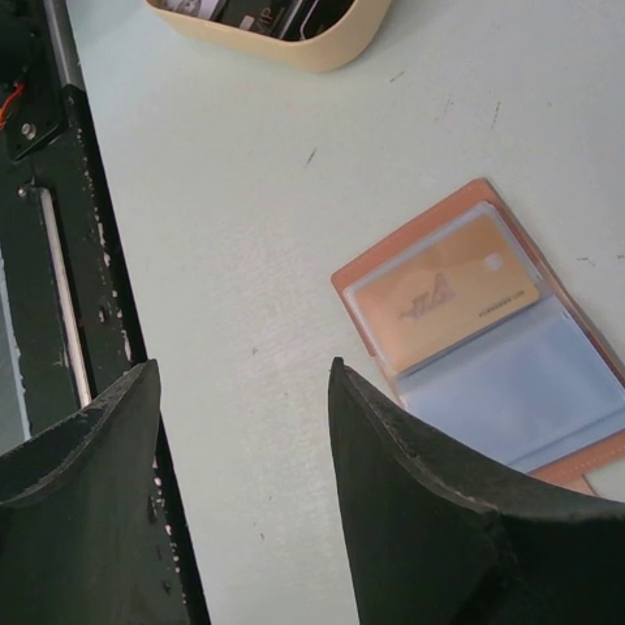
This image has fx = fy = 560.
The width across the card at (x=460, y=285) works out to 0.053 metres.
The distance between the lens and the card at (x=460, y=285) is 0.305 metres.
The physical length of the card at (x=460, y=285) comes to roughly 0.090 metres.
